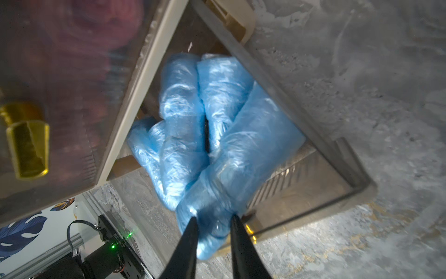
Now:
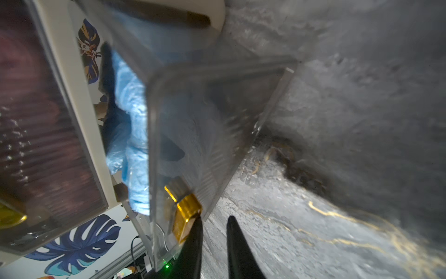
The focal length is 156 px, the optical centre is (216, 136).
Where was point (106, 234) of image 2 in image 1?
[25, 226]
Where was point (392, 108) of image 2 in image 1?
[292, 77]
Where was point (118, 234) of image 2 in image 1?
[42, 226]
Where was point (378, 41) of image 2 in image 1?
[289, 45]
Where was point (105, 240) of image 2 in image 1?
[22, 234]
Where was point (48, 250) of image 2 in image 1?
out of view
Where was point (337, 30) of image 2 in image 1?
[274, 36]
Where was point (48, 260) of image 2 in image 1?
out of view
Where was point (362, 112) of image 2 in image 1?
[281, 80]
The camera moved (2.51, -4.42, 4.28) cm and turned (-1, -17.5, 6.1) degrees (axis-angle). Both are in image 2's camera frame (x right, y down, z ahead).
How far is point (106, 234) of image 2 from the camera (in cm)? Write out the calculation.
Match in image 1: (25, 226)
Lens distortion: small, but non-square pixels can throw off triangulation
Estimated depth: about 57.0 cm
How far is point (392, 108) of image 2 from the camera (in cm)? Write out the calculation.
Match in image 1: (292, 77)
Lens distortion: small
Corrected for the turn = (292, 77) rotated by (1, 17.5, -6.1) degrees = (355, 47)
Disparity in y = 47 - 108 = -61 px
Pixels from centre = 47 - 136 = -89 px
Depth = (focal length * move down - pixels from centre * move ahead) / disparity = (156 * (-4.42) - (-89) * 4.28) / (-61) = (-689.52 - (-380.92)) / (-61) = -308.6 / (-61) = 5.1 cm
